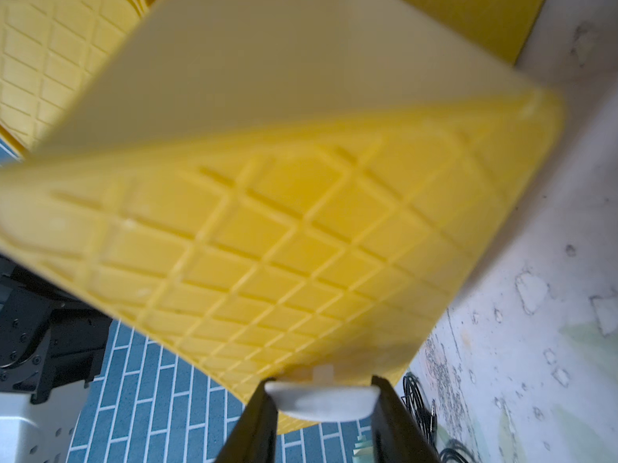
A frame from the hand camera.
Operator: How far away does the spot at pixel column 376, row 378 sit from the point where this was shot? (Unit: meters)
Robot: approximately 0.091 m
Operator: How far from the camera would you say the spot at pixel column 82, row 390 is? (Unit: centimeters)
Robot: approximately 28.8 cm
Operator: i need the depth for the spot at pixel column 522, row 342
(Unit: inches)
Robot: approximately 5.6 in
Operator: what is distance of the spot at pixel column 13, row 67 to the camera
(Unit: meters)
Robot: approximately 0.099 m
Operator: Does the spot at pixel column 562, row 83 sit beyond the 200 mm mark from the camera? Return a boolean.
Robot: false
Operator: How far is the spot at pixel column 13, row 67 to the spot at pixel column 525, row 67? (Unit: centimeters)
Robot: approximately 20.6 cm
